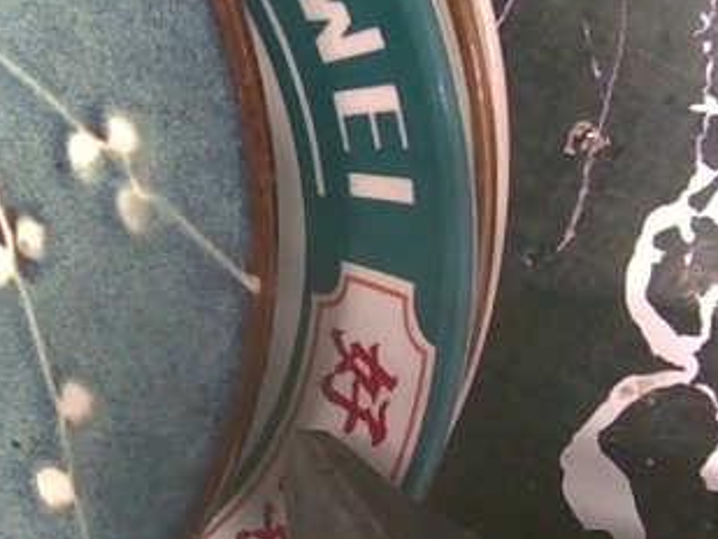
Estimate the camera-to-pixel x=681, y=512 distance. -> 19.6 cm
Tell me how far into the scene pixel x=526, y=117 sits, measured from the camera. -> 17.8 cm
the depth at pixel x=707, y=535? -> 19.6 cm
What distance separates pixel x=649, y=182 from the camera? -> 17.8 cm
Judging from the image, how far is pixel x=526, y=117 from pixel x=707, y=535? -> 8.4 cm
